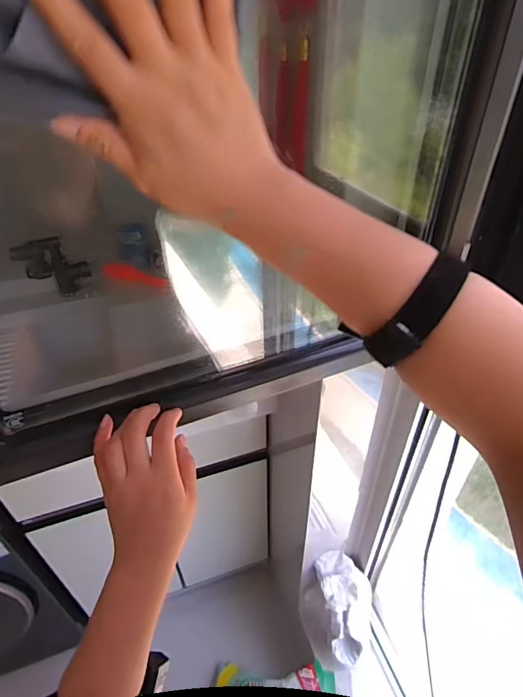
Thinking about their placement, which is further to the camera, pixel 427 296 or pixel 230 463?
pixel 230 463

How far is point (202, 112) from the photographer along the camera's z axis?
0.828 ft

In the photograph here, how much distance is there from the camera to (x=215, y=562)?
1.353m

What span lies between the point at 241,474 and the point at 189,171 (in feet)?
4.113

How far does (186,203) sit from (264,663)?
1.367 meters

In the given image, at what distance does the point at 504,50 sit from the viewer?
1.087ft

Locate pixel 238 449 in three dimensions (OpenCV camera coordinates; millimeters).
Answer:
(-54, 235, 1050)

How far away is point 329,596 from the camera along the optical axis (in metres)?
1.008

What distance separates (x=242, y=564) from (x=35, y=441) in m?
1.126

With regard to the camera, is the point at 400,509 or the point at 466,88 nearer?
the point at 466,88

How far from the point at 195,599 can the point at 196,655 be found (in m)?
0.135

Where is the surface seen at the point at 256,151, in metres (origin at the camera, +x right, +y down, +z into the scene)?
(-0.003, -0.116, 0.265)

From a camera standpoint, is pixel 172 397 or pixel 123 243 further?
pixel 123 243

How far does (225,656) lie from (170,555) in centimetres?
109.8

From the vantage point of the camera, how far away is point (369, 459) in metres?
0.876

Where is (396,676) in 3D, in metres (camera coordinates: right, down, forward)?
(0.318, 0.773, 1.060)

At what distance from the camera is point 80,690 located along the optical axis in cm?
35.0

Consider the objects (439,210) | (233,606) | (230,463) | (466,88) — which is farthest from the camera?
(233,606)

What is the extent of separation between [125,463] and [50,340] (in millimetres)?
785

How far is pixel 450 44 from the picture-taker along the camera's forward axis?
1.179 feet

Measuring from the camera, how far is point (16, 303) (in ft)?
3.549

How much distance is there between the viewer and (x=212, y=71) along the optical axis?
253 millimetres

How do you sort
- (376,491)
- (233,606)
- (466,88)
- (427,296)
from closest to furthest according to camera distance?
(427,296) < (466,88) < (376,491) < (233,606)
